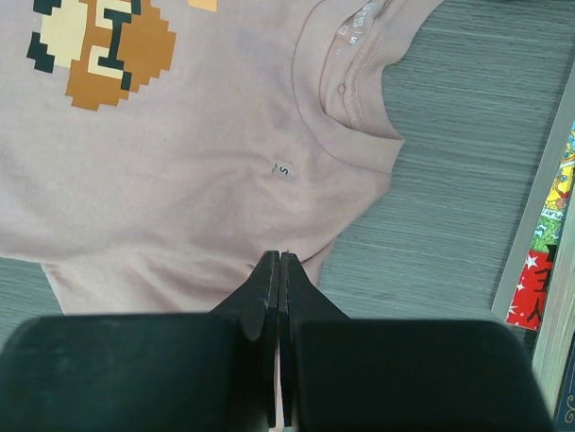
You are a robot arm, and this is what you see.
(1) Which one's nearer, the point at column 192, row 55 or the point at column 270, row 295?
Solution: The point at column 270, row 295, it seems.
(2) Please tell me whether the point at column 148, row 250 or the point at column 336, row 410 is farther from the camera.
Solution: It's the point at column 148, row 250.
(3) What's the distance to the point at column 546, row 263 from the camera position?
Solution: About 0.240 m from the camera.
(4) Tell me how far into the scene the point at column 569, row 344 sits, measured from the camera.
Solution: Its depth is about 0.218 m.
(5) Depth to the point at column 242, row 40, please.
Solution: Roughly 0.258 m from the viewpoint.
